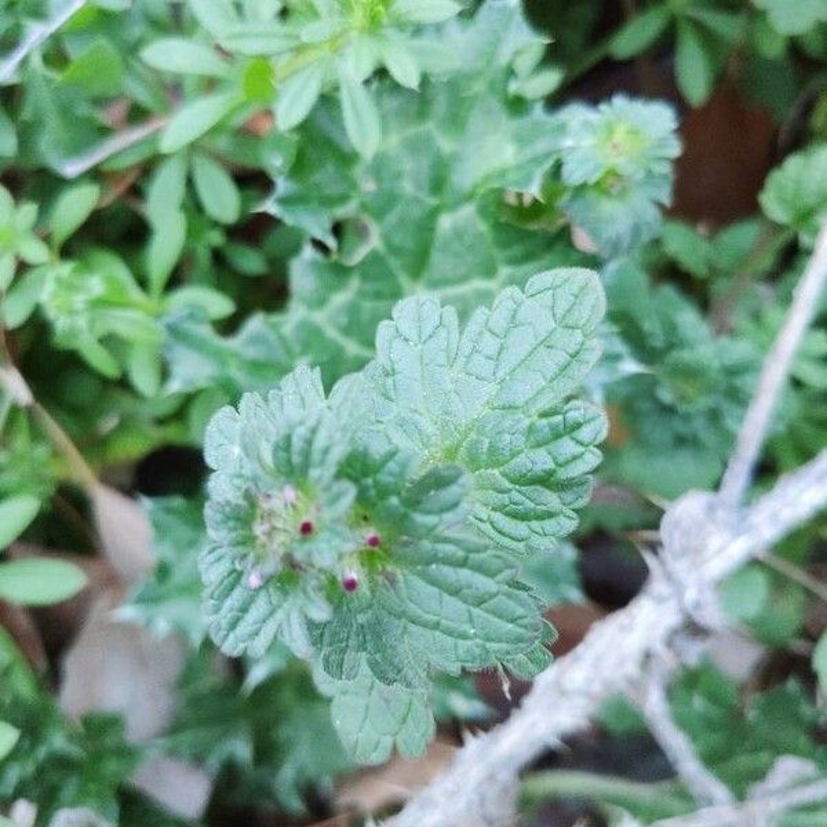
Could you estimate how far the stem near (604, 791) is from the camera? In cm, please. 25.0 centimetres
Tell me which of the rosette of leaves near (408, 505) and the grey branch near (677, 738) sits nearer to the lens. The rosette of leaves
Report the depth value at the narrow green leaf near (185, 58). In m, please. 0.228 metres
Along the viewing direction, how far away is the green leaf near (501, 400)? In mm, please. 194 millimetres
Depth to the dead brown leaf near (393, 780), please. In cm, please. 26.8 centimetres
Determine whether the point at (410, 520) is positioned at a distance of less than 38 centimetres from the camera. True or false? True
